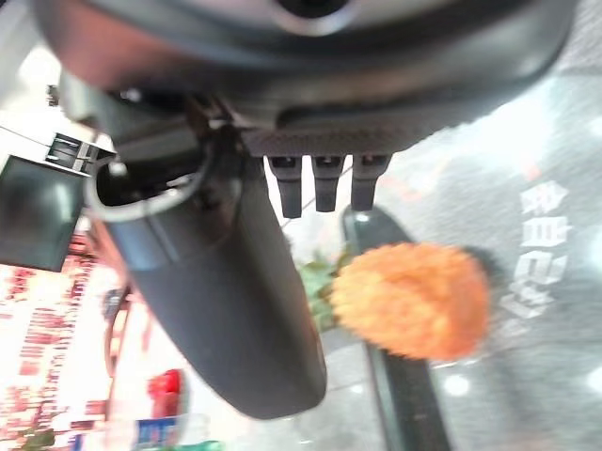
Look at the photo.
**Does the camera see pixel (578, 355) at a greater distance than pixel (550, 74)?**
nope

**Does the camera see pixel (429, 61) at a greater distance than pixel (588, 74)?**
nope

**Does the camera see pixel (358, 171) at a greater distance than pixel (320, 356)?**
yep

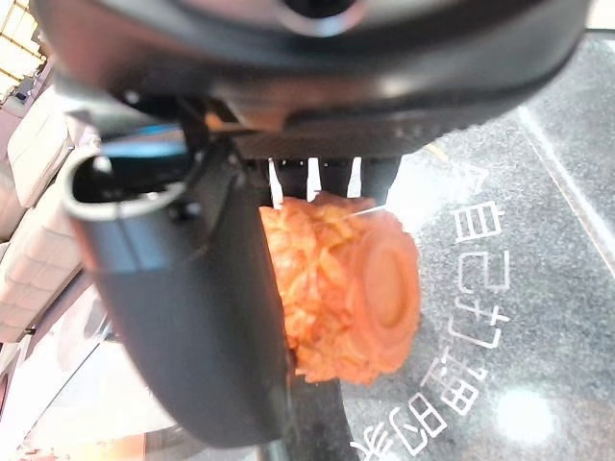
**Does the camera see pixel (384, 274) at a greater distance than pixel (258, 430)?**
yep

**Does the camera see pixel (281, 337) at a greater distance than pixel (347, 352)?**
nope

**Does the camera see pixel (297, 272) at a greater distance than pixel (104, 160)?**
yep

